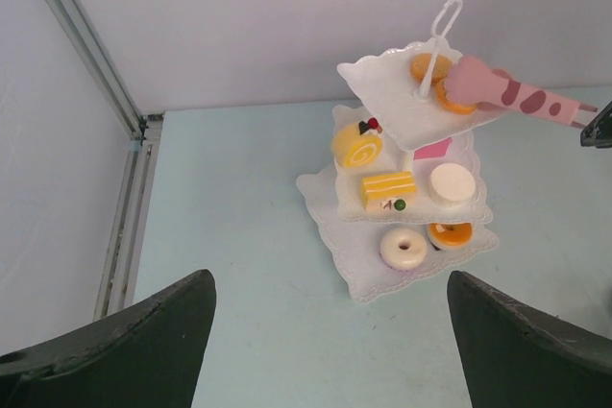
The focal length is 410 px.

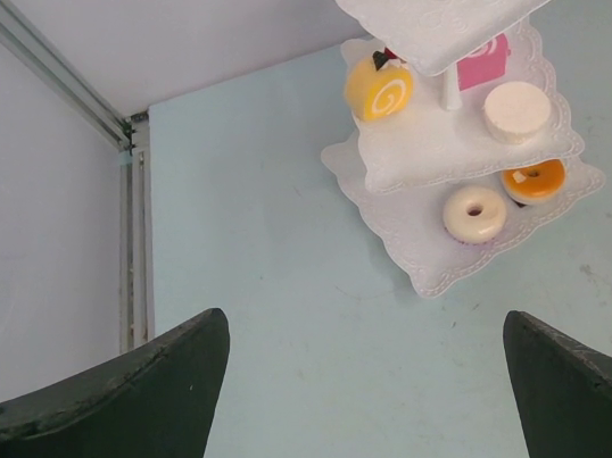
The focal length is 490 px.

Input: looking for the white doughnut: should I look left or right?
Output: Right
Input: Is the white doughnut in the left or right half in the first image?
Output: Right
